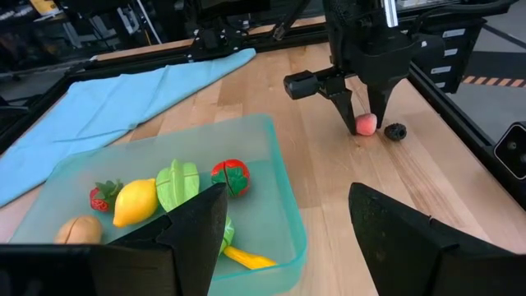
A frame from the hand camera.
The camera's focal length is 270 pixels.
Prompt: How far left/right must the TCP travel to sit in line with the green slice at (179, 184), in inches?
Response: About 4.1 inches left, I think.

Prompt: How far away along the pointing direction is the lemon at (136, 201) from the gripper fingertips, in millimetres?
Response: Close to 154 millimetres.

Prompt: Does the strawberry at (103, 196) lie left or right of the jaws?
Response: For the strawberry at (103, 196), it's left.

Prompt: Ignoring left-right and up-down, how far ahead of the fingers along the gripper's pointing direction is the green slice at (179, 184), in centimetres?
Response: 16.4 centimetres ahead.

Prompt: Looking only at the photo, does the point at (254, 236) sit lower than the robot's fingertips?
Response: Yes.

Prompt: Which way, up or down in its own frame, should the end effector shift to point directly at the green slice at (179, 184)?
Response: Move the gripper down.

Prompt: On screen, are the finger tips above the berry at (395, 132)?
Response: No.

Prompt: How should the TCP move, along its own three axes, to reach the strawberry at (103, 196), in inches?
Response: The gripper should go 7.9 inches left, 3.9 inches down and 6.8 inches forward.

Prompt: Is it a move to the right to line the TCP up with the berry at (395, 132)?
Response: yes

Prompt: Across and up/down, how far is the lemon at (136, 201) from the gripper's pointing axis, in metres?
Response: Aligning the claw with the lemon at (136, 201) in gripper coordinates takes 0.151 metres left and 0.094 metres down.

